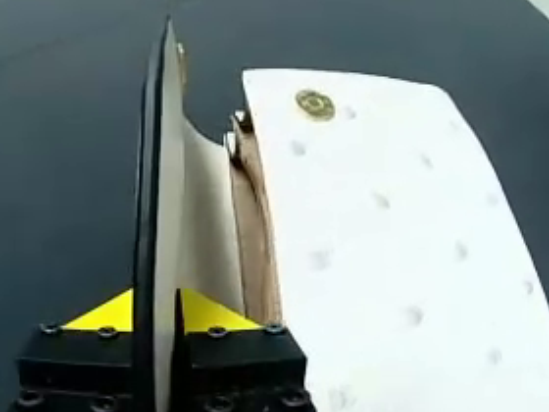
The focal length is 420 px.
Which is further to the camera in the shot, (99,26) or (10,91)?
(99,26)

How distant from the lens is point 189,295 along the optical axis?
10.6cm

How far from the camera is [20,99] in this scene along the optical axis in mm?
355

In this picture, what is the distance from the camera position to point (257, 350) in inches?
3.32

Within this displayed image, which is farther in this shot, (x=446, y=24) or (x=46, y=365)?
(x=446, y=24)

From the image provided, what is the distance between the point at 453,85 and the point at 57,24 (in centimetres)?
45.3

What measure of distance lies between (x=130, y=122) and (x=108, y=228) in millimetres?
99

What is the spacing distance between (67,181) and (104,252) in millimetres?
77

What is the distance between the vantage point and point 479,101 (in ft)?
0.932

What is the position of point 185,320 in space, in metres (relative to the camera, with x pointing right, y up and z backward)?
(-0.020, -0.028, -0.095)

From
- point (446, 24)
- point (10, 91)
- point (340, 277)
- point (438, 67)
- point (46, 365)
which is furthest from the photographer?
point (10, 91)

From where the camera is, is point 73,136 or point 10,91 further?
point 10,91

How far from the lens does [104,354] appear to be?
7.8 cm

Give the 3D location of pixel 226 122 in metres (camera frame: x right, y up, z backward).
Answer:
(-0.035, 0.061, -0.301)

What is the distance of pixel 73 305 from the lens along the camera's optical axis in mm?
233

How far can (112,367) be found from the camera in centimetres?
7.5

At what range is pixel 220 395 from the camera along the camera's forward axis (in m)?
0.078

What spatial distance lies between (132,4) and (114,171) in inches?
10.05

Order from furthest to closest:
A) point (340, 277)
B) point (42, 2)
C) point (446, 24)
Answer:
point (42, 2) > point (446, 24) > point (340, 277)

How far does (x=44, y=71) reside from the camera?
1.231ft

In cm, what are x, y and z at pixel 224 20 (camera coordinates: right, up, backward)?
(-4.3, 18.0, -37.5)
